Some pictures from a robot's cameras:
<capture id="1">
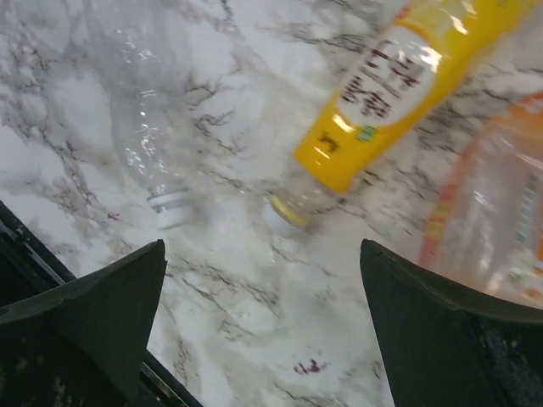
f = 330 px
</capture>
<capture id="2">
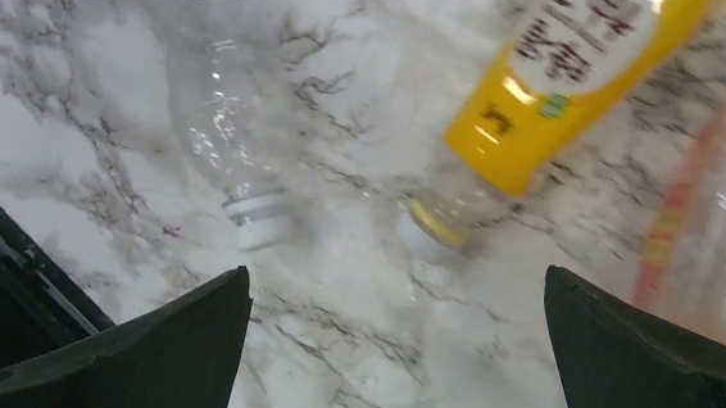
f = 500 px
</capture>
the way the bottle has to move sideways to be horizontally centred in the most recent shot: left.
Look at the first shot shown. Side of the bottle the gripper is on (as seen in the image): left
